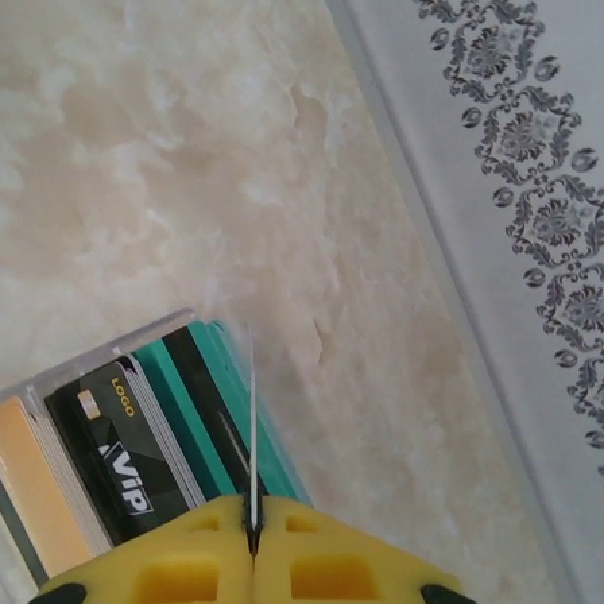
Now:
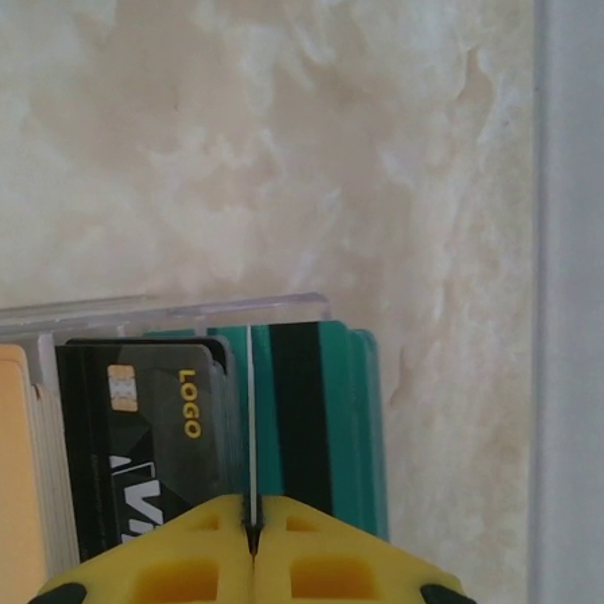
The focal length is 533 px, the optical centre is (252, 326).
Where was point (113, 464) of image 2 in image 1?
[102, 452]
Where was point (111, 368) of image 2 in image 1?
[79, 395]
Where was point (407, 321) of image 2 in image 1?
[312, 299]
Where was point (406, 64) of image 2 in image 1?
[242, 119]
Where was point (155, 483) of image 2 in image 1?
[125, 452]
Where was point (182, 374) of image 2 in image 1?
[113, 382]
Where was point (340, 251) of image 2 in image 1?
[236, 269]
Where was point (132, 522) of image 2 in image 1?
[124, 482]
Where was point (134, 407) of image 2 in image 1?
[98, 413]
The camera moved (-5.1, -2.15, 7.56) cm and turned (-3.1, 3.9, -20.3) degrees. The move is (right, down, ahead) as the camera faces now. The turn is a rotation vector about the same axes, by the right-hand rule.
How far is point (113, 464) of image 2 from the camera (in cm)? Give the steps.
Match in image 1: (102, 452)
Lens distortion: small
With the camera's turn undone = (102, 452) rotated by (3.1, -3.9, 20.3) degrees = (34, 358)
Disparity in y = 358 − 464 = -106 px
Pixels from centre = 358 − 326 = 32 px
Depth = (focal length × move down − pixels from centre × move ahead) ÷ disparity = (533 × (-2.15) − 32 × 7.56) ÷ (-106) = (-1145.95 − 241.92) ÷ (-106) = -1387.87 ÷ (-106) = 13.1 cm
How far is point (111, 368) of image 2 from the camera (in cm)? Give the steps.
Match in image 1: (79, 395)
Lens distortion: small
With the camera's turn undone = (79, 395) rotated by (3.1, -3.9, 20.3) degrees = (31, 296)
Disparity in x = 31 − 111 = -80 px
Pixels from centre = 31 − 252 = -221 px
Depth = (focal length × move right − pixels from centre × move ahead) ÷ disparity = (533 × (-5.1) − (-221) × 7.56) ÷ (-80) = (-2718.3 − (-1670.76)) ÷ (-80) = -1047.54 ÷ (-80) = 13.1 cm
